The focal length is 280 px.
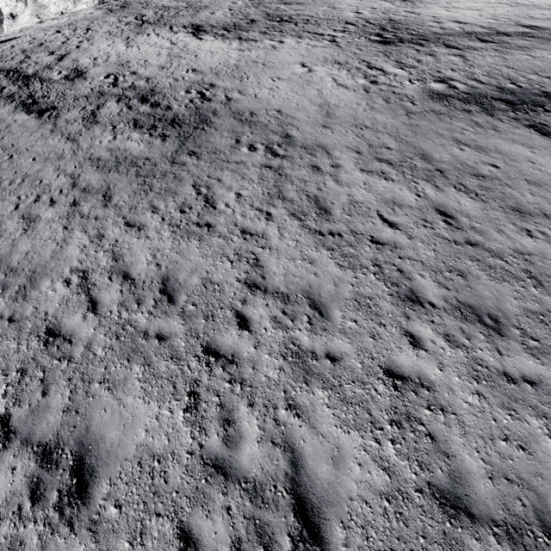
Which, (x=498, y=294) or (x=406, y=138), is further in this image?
(x=406, y=138)

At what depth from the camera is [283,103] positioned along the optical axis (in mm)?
15805

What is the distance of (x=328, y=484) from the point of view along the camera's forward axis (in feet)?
15.9

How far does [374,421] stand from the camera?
543cm

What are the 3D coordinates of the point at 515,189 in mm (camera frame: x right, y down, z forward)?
(8696, -3107, 9992)

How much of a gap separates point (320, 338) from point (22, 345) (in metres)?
7.25

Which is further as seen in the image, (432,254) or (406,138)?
(406,138)

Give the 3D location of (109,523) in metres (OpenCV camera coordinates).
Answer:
(-2.77, 4.14, 4.61)

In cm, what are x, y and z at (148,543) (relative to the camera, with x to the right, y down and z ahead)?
(-204, 432, 443)

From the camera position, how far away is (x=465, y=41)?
75.2 feet

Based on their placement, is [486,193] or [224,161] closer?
[486,193]

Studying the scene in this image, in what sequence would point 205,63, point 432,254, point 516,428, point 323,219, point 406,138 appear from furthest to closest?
1. point 205,63
2. point 406,138
3. point 323,219
4. point 432,254
5. point 516,428

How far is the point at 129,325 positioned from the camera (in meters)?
6.98

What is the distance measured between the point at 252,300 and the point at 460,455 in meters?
5.30

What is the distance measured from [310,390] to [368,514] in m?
2.14

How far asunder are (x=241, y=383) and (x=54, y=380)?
4194mm

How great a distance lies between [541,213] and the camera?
914 centimetres

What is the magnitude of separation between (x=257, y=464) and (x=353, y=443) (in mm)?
1824

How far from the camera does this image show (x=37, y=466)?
5.15 metres

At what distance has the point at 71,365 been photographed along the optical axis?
636 cm

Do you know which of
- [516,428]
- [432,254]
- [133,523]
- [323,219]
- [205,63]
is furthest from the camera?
[205,63]

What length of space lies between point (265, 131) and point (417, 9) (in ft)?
113

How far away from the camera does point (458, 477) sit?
4.84 meters
